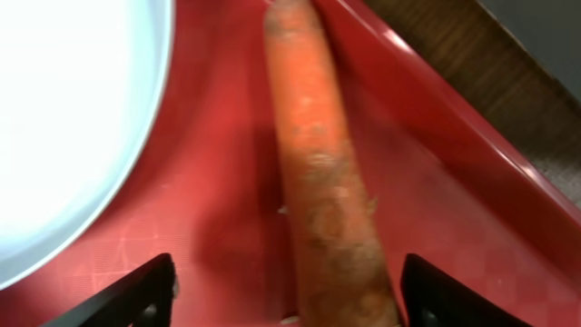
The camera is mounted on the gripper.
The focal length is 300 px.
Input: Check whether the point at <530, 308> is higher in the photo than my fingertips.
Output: No.
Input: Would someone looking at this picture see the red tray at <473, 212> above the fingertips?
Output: Yes.
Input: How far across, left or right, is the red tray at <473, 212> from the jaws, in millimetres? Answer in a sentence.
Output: In the left-right direction, the red tray at <473, 212> is displaced from the claw by 69 millimetres right.
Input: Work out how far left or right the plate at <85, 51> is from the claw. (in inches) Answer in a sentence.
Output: The horizontal offset in the image from the tool tip to the plate at <85, 51> is 2.7 inches left.
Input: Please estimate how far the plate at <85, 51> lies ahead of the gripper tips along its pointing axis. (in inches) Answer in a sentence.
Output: Along the gripper's pointing direction, the plate at <85, 51> lies ahead of the fingertips by 1.3 inches.
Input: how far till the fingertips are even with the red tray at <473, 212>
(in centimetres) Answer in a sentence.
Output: Counting only the direction the gripper points, the red tray at <473, 212> is ahead of the jaw tips by 2.0 centimetres.
